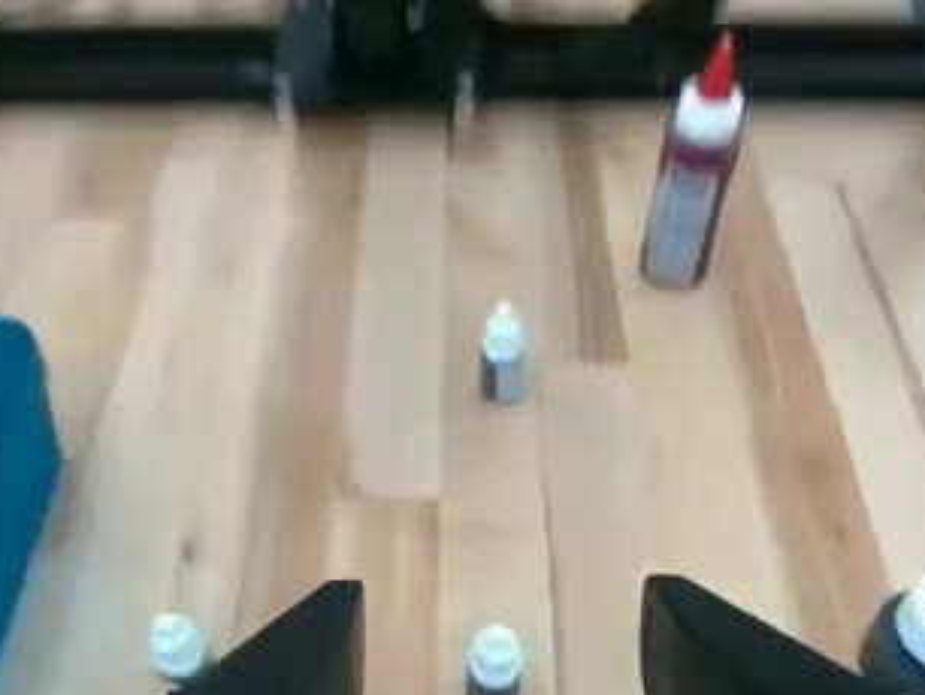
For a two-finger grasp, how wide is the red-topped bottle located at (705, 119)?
approx. 1.3 in
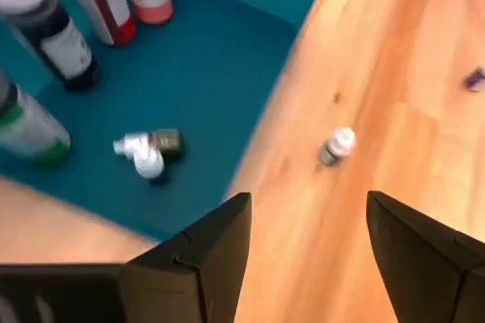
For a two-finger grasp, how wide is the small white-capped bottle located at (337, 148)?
approx. 0.7 in
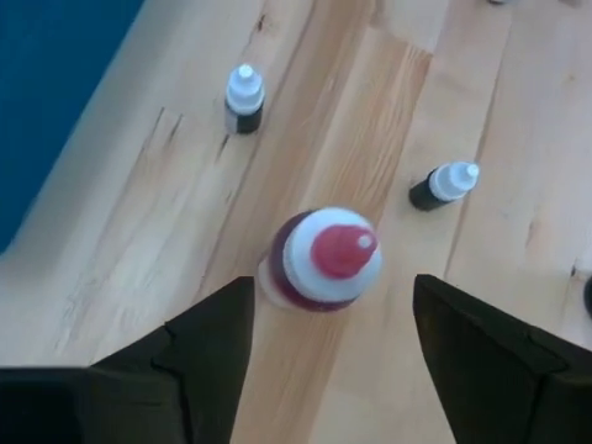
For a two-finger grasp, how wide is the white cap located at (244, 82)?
approx. 0.7 in
